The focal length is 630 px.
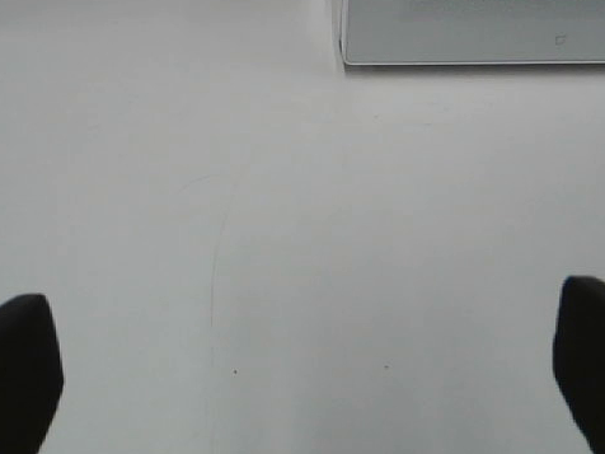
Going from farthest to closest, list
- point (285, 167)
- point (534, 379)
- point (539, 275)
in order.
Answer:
point (285, 167)
point (539, 275)
point (534, 379)

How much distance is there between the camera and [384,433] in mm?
366

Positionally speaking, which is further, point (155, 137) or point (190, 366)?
point (155, 137)

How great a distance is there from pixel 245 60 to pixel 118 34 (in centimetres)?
12.7

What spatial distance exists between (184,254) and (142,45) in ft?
0.794

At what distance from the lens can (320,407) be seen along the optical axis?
0.375 metres

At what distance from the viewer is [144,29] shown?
0.590m

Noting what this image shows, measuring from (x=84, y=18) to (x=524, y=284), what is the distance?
1.534 feet

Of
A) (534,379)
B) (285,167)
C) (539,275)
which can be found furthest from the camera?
(285,167)

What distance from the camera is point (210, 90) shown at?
0.539 metres

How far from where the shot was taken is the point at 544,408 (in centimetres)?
37.4

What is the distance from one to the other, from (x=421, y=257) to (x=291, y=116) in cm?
16.8

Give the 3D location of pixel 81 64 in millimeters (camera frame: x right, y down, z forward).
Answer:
(-198, -146, 561)

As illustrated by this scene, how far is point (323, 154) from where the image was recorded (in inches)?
19.43

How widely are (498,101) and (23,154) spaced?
39.1cm

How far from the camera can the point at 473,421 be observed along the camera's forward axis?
0.370 m

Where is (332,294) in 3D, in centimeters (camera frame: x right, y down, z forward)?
(2.0, 4.4, 41.9)

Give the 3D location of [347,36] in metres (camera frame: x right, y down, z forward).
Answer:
(0.037, -0.157, 0.508)

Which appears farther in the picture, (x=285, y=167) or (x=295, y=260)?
(x=285, y=167)

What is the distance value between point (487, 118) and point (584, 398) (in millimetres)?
431

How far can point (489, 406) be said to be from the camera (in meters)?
0.375

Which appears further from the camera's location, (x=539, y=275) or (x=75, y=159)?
(x=75, y=159)

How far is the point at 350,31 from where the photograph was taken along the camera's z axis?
503 mm
